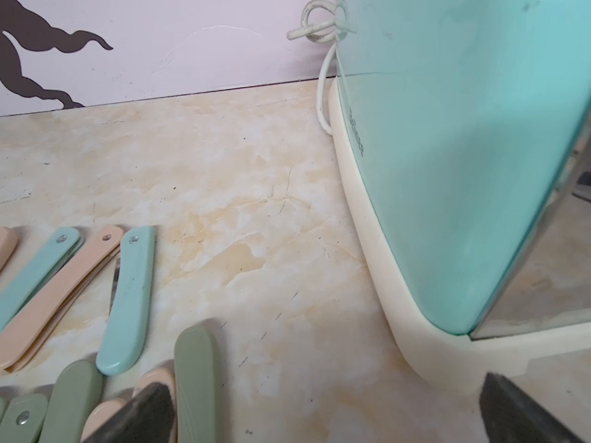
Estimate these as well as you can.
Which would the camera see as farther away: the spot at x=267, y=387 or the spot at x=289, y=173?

the spot at x=289, y=173

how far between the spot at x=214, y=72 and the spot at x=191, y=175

19.1 centimetres

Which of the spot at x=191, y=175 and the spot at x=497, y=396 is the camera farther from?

the spot at x=191, y=175

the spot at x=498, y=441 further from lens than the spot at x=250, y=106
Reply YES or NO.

NO

